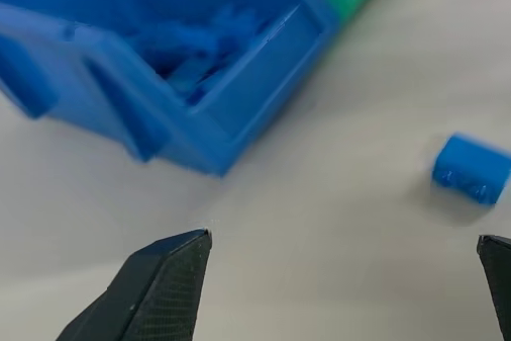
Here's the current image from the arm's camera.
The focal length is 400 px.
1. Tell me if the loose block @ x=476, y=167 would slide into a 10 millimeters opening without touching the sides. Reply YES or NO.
NO
